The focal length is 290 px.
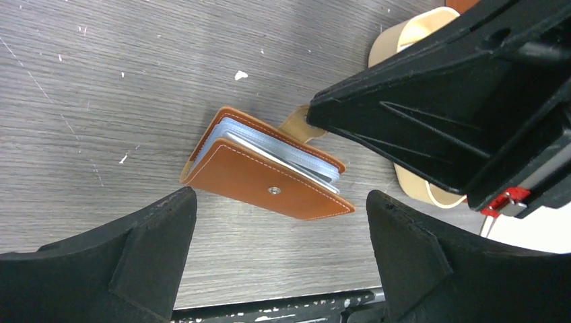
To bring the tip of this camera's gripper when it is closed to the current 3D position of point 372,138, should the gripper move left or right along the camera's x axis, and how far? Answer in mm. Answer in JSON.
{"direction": "right", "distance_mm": 45}

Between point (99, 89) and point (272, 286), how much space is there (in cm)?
20.9

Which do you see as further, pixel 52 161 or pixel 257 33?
pixel 257 33

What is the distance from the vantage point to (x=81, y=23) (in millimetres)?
182

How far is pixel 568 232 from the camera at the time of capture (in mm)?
397

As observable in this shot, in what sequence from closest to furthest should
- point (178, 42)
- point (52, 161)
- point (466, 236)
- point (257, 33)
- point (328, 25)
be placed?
point (466, 236)
point (52, 161)
point (178, 42)
point (257, 33)
point (328, 25)

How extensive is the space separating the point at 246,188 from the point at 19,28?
16.4 cm

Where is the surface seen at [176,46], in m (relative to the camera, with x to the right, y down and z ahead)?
(-0.078, -0.084, 0.207)

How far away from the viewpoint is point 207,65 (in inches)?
8.59

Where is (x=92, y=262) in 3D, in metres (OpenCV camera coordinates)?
(-0.046, 0.024, 0.069)

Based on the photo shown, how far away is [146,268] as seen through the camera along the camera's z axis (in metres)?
0.095

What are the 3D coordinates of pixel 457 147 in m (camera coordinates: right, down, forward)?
(0.075, -0.007, 0.126)

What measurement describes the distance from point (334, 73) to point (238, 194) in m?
0.145

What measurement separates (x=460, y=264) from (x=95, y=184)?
212 millimetres

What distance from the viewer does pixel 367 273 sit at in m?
0.314

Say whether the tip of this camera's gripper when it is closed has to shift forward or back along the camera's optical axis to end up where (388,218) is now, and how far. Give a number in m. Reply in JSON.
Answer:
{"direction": "back", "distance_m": 0.032}

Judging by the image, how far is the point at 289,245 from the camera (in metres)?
0.267

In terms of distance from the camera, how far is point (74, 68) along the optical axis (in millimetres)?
183

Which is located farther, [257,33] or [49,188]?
[257,33]

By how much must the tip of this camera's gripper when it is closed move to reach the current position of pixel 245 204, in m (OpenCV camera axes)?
(-0.031, 0.017, 0.095)

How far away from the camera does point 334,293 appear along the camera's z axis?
300mm

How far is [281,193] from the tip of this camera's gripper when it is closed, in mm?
39

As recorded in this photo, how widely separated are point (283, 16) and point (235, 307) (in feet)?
0.823

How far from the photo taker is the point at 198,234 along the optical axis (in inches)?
9.05

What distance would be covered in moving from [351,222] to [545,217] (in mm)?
313

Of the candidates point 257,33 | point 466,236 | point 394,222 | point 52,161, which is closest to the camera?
point 466,236
